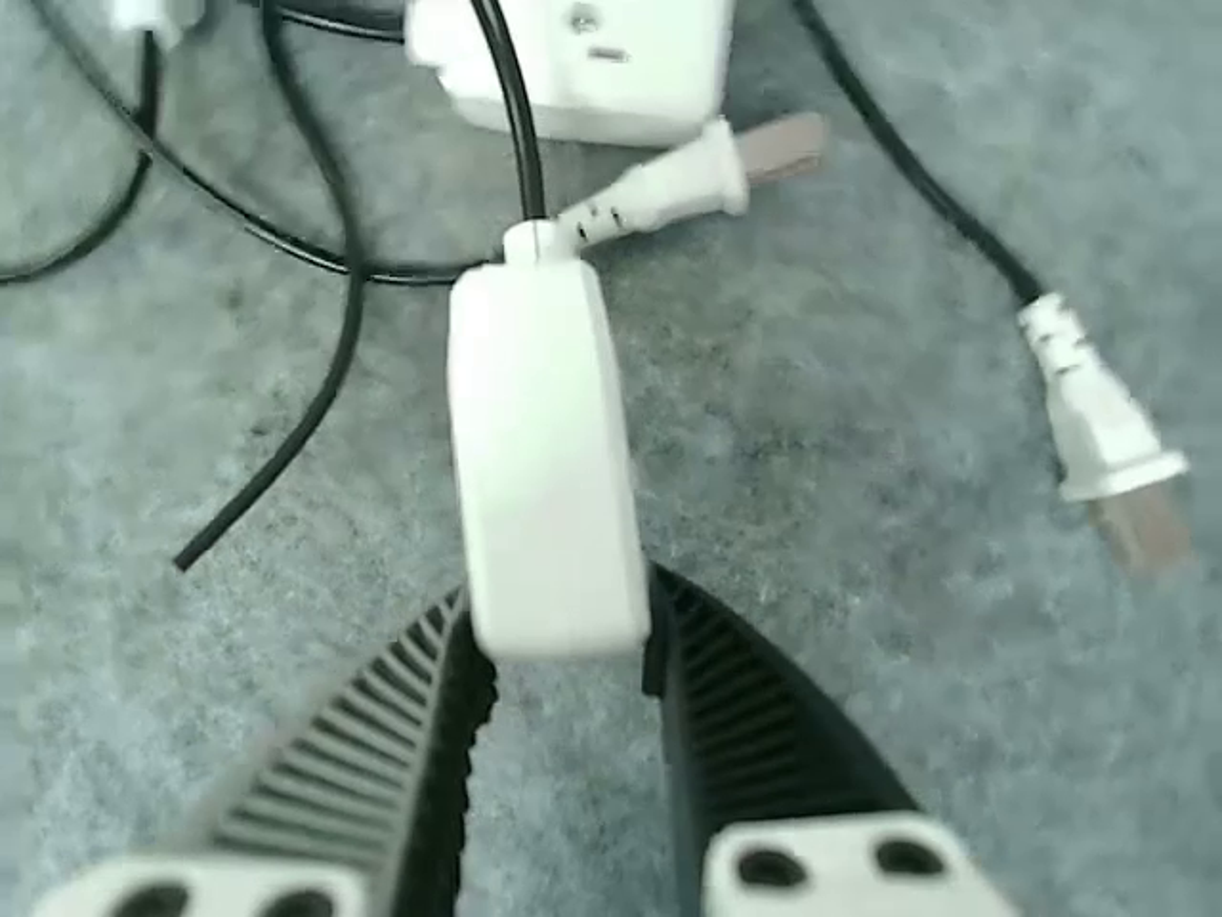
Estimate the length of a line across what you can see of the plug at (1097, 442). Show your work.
Actual size ≈ 4.7 cm
Opposite edges: (1039, 365), (1183, 555)
Apparent size = √((1183 − 1039)² + (555 − 365)²) = 238 px
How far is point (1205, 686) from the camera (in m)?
0.168
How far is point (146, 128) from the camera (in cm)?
16.2
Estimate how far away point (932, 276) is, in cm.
16.7
